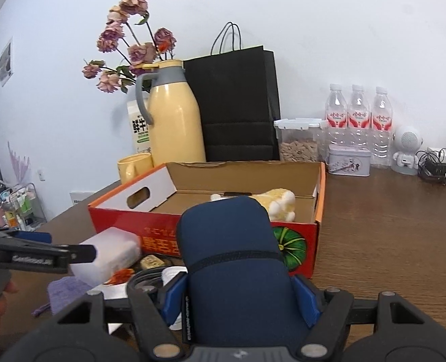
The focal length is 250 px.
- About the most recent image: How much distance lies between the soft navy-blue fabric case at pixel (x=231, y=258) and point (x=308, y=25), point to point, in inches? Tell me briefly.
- Estimated: 28.2 inches.
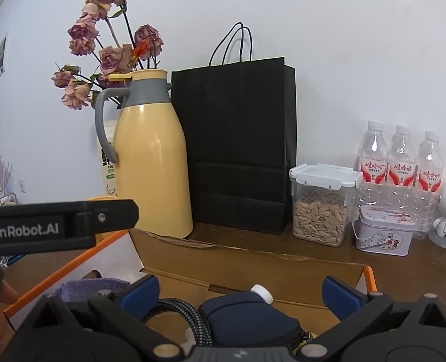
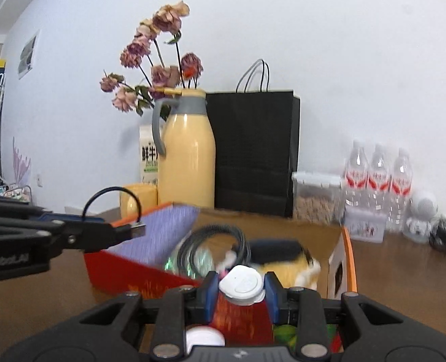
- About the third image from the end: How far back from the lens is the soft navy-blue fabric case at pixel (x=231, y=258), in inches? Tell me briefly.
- Somewhere near 4.8 inches.
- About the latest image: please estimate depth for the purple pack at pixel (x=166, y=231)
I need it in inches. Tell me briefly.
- It's 11.4 inches away.
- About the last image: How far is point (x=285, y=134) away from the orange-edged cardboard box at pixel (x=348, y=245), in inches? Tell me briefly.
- It's about 13.5 inches.
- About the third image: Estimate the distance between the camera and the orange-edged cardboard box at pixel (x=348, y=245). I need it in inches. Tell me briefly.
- Its depth is about 11.6 inches.
